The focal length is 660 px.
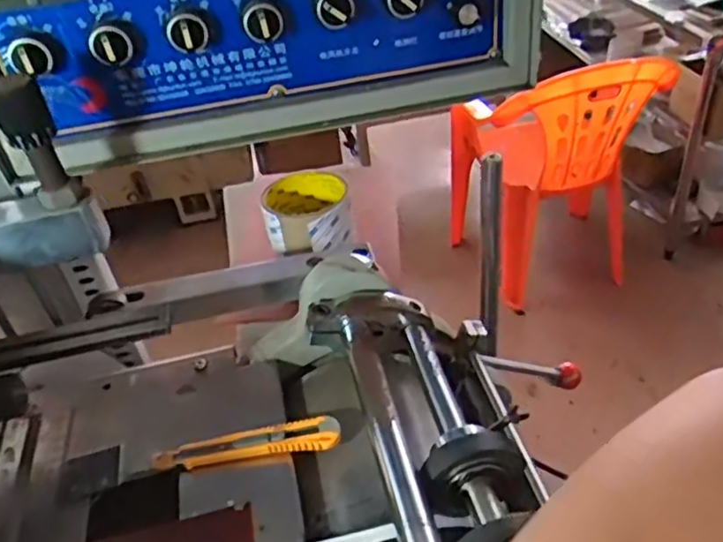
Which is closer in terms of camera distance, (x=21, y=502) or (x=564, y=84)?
(x=21, y=502)

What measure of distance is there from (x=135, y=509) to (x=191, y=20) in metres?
0.338

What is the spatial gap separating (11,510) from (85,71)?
12.32 inches

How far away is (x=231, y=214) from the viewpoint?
0.798 m

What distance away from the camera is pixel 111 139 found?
1.711 feet

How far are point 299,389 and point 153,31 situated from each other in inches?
11.45

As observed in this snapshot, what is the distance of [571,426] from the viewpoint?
1561mm

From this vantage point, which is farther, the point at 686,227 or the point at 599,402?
the point at 686,227

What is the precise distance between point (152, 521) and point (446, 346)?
27.1 centimetres

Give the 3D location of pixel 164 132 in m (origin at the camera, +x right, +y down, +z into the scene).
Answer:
(-0.154, -0.108, 0.531)

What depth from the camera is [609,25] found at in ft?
8.272

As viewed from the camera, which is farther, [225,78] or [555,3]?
[555,3]

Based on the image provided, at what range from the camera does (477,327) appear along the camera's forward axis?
56.9cm

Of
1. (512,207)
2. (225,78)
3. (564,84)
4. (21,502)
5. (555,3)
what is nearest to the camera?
(21,502)

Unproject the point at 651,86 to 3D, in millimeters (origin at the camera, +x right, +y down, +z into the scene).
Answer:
(722, -458, 1607)

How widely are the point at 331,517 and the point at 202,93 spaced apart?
13.03 inches

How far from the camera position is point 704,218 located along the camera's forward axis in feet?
6.375

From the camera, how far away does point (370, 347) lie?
506 millimetres

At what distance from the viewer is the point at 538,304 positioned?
1.926 metres

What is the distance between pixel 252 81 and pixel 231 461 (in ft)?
0.943

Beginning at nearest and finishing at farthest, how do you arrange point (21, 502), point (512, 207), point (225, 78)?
point (21, 502) < point (225, 78) < point (512, 207)

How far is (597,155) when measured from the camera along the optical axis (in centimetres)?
174.4

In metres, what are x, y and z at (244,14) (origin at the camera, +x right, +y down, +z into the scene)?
(-0.085, -0.187, 0.489)
